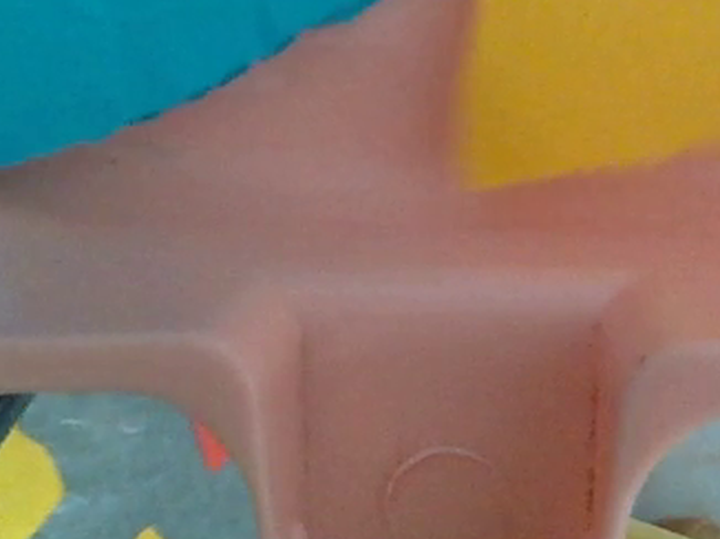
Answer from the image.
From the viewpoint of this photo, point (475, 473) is 6.5 cm away.
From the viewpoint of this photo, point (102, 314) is 6.4 cm away.
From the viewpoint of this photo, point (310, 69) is 8.1 cm away.
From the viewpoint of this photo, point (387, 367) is 6.4 cm away.
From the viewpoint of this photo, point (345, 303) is 6.3 cm away.
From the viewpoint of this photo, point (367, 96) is 8.1 cm away.
